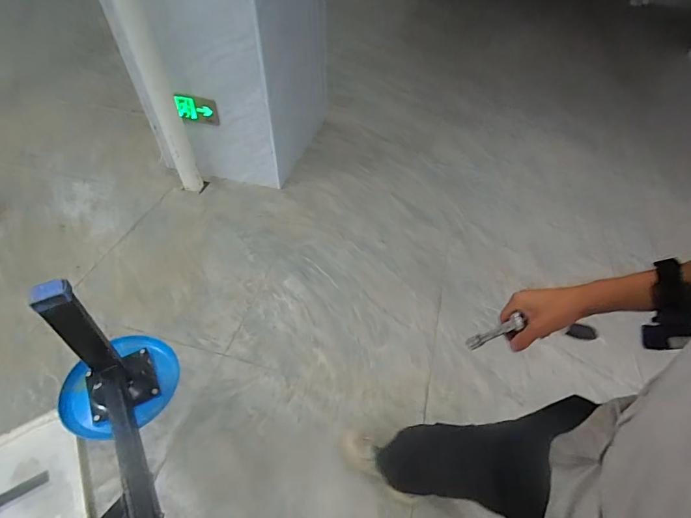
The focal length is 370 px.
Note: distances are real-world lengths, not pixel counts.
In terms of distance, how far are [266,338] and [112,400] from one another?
0.649 metres

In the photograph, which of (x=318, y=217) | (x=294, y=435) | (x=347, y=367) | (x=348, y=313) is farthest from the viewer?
(x=318, y=217)

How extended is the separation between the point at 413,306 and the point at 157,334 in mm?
1063

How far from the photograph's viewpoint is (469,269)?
1.783 metres

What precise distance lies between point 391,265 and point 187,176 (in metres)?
1.261

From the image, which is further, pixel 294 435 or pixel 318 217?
pixel 318 217

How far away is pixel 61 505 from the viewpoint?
108.7cm

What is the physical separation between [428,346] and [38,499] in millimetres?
1349

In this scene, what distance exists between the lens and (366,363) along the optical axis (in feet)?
4.571

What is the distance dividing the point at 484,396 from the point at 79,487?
4.485ft

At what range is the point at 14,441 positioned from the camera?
1.189 meters

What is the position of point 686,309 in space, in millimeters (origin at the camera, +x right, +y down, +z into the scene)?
(382, 57, 413)

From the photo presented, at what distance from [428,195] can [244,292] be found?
1182mm

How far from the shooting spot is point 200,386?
1.351 meters

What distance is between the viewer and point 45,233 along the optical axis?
6.028 ft

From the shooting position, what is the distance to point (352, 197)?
209.5 centimetres

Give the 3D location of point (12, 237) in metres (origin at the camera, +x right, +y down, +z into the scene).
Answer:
(-1.635, -0.107, 1.804)

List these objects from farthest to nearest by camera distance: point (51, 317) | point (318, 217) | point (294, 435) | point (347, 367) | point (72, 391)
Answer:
point (318, 217) → point (347, 367) → point (294, 435) → point (72, 391) → point (51, 317)

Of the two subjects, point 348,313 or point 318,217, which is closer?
point 348,313

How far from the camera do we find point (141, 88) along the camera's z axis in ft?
6.004

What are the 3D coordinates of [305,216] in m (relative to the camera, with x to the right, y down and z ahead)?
(-0.217, -0.229, 1.972)

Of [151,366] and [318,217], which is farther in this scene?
[318,217]

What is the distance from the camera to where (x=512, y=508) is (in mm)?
591
